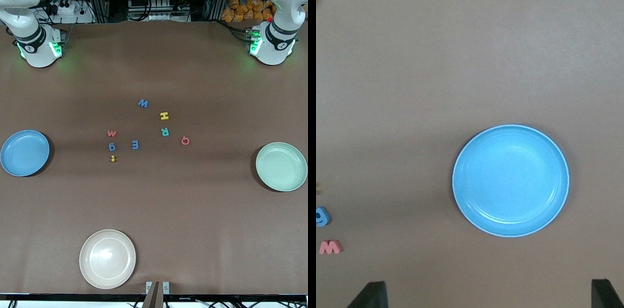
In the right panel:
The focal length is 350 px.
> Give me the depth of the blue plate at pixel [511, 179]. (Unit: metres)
0.606 metres
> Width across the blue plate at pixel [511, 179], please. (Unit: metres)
0.199 metres
